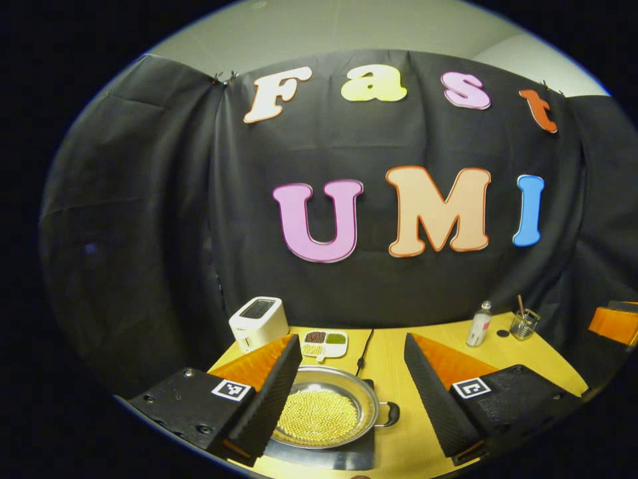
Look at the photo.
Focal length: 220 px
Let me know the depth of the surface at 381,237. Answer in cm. 63.2cm
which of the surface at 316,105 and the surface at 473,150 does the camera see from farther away the surface at 316,105
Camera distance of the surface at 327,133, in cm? 61.1cm
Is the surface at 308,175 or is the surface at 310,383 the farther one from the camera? the surface at 308,175
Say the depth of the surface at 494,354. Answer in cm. 39.4cm
